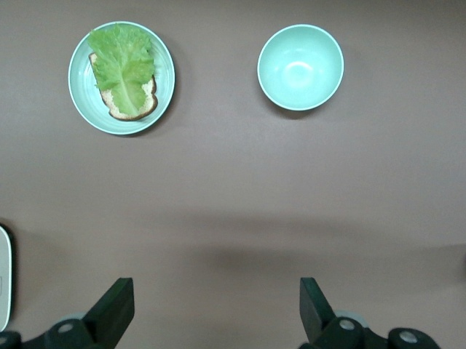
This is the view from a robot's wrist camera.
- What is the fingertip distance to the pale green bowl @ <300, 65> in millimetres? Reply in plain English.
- Close to 429 millimeters.
